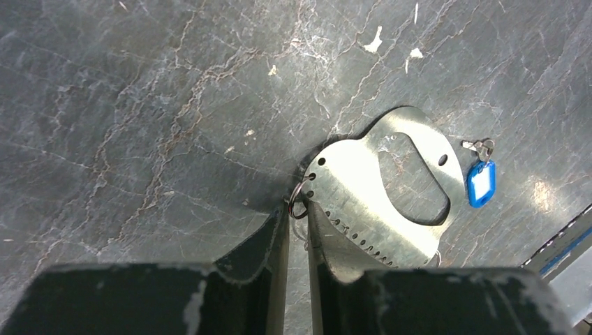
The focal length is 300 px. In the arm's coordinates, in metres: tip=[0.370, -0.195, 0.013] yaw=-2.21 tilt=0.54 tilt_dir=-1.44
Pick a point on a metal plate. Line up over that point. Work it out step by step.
Metal plate: pixel (401, 241)
Spot straight below the gripper: (294, 202)
Gap right in the picture ≈ 0.076 m
Gap up in the picture ≈ -0.053 m
Picture right, in the arm's axes = (cos(yaw), sin(yaw)) = (cos(-2.21), sin(-2.21)) = (-0.597, -0.803)
Picture up, in the arm's axes = (-sin(yaw), cos(yaw)) = (0.803, -0.597)
Move = gap right × picture right + gap up × picture up = 0.076 × (-0.597, -0.803) + (-0.053) × (0.803, -0.597) = (-0.088, -0.029) m
Goal = tip + move = (0.370, -0.195) + (-0.088, -0.029) = (0.282, -0.224) m
Length of the move = √((-0.088)² + (-0.029)²) = 0.093 m
Lined up already (within 0.02 m)? 0.093 ≥ 0.02, so no
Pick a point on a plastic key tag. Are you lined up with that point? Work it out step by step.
Plastic key tag: pixel (482, 172)
Spot straight below the gripper: (294, 202)
Gap right in the picture ≈ 0.138 m
Gap up in the picture ≈ -0.015 m, ignoring height (the point only appears above the landing spot because of the viewpoint)
Picture right, in the arm's axes = (cos(yaw), sin(yaw)) = (cos(-2.21), sin(-2.21)) = (-0.597, -0.803)
Picture up, in the arm's axes = (-sin(yaw), cos(yaw)) = (0.803, -0.597)
Move = gap right × picture right + gap up × picture up = 0.138 × (-0.597, -0.803) + (-0.015) × (0.803, -0.597) = (-0.094, -0.102) m
Goal = tip + move = (0.370, -0.195) + (-0.094, -0.102) = (0.276, -0.297) m
Length of the move = √((-0.094)² + (-0.102)²) = 0.139 m
Lined up (within 0.02 m)? 0.139 ≥ 0.02, so no
